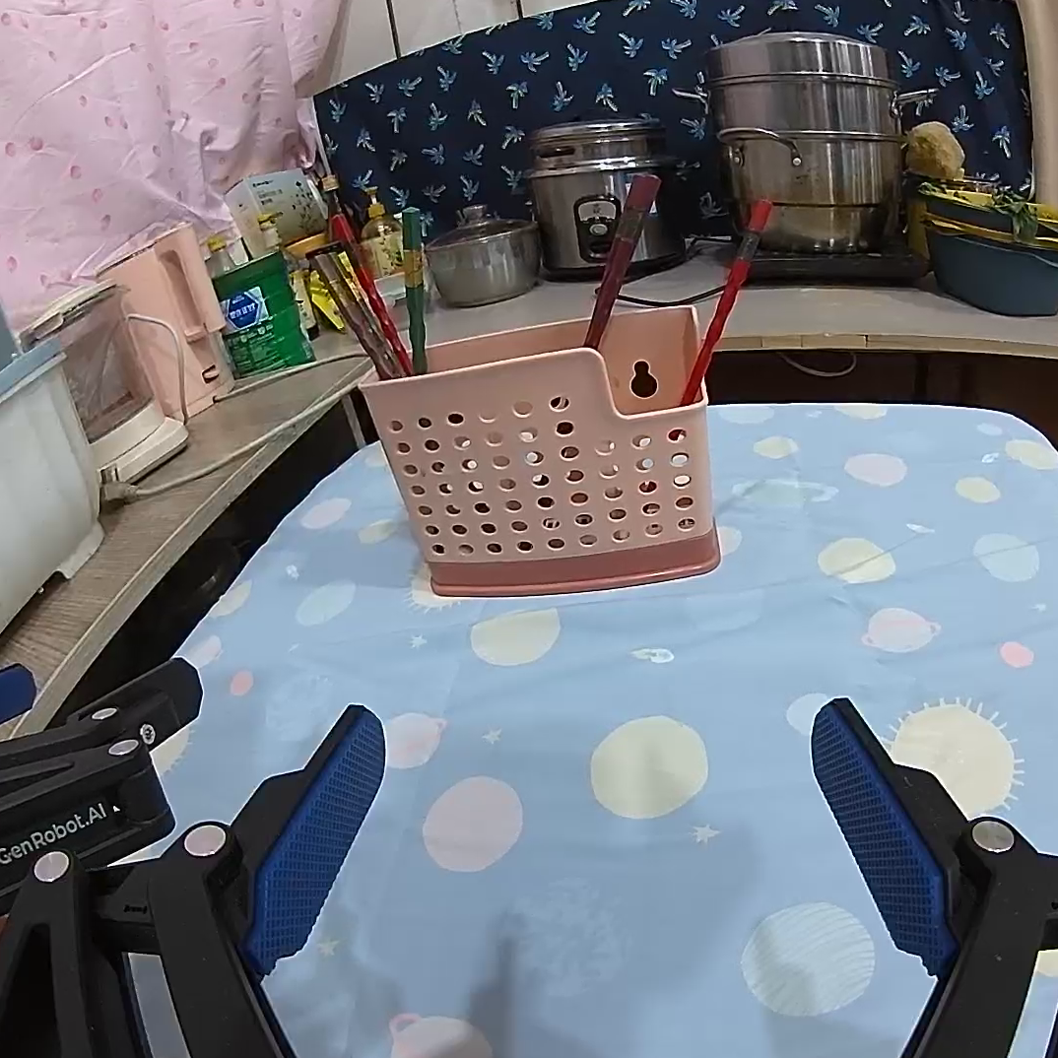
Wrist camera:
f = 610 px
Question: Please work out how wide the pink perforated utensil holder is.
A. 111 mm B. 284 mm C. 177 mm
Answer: C

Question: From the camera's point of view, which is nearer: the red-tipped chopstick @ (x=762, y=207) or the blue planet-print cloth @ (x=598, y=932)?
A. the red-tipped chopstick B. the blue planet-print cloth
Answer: B

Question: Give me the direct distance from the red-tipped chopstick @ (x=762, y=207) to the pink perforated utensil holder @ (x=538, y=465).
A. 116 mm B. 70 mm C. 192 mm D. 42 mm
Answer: C

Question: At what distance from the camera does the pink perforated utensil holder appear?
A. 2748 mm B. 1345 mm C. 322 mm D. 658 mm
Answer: C

